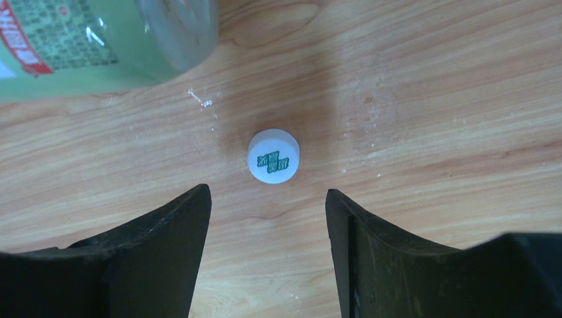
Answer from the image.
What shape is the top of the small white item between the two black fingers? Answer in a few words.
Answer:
Round, like a disc
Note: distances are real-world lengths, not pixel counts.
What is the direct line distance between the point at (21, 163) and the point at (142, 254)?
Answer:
16.1 cm
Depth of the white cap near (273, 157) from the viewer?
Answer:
15.7 cm
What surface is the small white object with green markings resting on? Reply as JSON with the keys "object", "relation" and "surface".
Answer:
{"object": "small white object with green markings", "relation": "on", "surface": "wooden tabletop"}
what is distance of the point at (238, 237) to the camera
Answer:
20.1 cm
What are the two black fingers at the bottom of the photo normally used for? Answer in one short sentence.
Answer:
They are used to grip and pick up objects.
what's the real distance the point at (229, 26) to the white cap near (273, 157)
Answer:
7.0 cm
